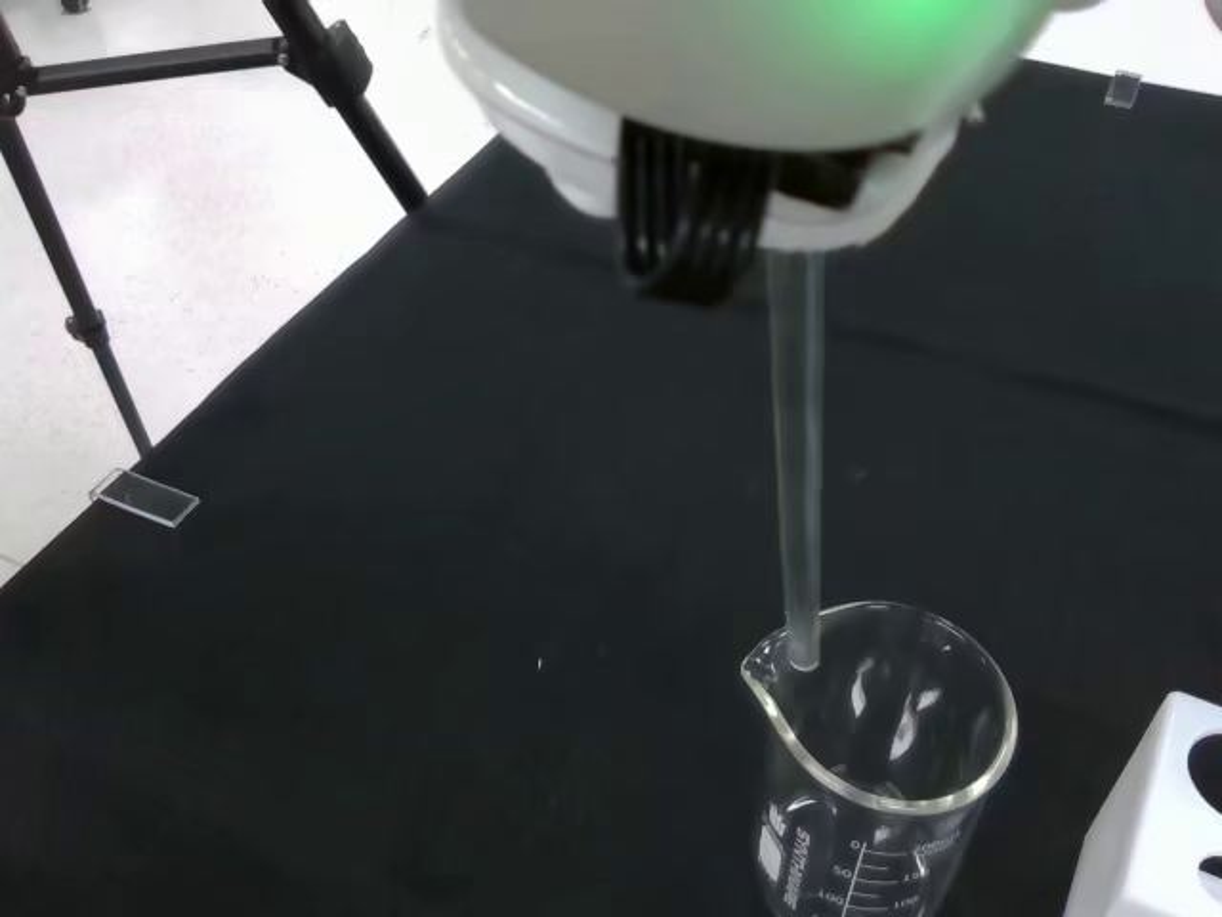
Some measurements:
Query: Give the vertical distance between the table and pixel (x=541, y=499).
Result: 0.0 cm
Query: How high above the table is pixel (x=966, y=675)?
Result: 9.1 cm
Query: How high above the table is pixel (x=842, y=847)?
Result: 6.6 cm
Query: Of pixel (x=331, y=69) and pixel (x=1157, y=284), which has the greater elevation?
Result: pixel (x=331, y=69)
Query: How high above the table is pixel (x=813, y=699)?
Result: 6.9 cm
